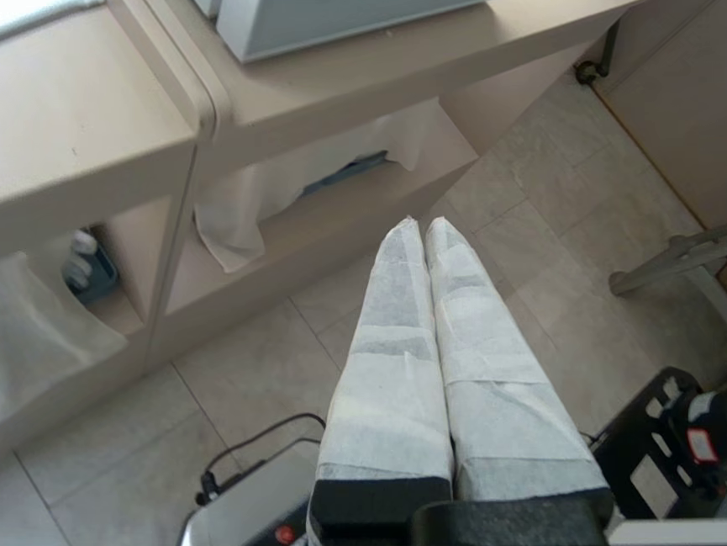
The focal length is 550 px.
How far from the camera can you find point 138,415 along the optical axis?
1170mm

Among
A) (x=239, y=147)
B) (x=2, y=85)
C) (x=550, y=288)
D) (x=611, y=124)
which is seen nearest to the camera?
(x=2, y=85)

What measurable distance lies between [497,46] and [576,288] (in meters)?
1.343

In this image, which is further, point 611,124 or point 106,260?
point 611,124

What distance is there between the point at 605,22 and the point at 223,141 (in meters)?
0.731

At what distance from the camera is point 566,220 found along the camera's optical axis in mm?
1924

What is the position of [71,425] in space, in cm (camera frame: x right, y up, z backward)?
(-58.8, -30.7, -110.8)

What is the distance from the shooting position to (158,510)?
3.690 feet

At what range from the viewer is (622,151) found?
2.215m

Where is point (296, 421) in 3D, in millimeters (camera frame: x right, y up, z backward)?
(-160, -353, -1305)

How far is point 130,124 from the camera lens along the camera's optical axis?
0.407 metres

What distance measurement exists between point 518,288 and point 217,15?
1.428m

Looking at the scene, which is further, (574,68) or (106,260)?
(574,68)

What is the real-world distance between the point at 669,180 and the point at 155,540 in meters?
2.247

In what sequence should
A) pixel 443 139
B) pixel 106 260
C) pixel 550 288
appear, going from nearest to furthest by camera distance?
pixel 106 260 → pixel 443 139 → pixel 550 288

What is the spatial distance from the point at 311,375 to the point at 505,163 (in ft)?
3.454

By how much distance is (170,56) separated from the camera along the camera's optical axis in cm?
41.2

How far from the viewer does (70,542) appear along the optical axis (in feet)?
3.405

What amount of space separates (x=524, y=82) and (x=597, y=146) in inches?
46.97

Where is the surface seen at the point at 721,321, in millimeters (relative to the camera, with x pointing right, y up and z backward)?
(1395, -191, -2080)

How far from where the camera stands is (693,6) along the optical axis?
1912 mm

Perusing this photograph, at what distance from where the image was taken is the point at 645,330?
1.894 metres

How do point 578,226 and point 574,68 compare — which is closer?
point 578,226
